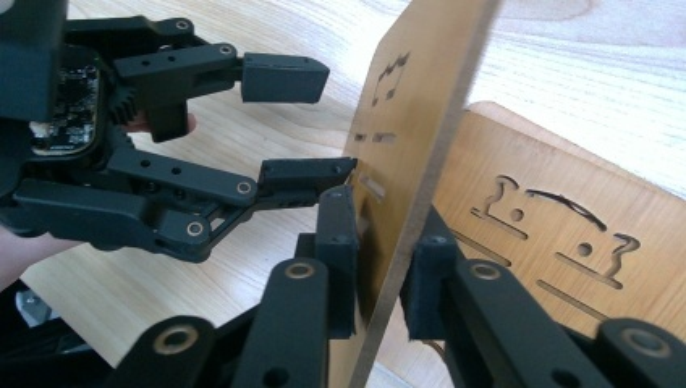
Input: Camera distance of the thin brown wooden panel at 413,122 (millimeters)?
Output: 79 millimeters
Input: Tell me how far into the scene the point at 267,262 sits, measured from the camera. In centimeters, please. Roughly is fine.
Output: 23 centimeters
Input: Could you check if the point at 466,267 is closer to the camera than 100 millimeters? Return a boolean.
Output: true
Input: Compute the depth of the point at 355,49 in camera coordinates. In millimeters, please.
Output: 205 millimeters
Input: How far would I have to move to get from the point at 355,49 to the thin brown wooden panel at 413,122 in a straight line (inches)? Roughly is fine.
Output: 6 inches
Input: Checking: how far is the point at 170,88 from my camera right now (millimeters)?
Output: 151 millimeters
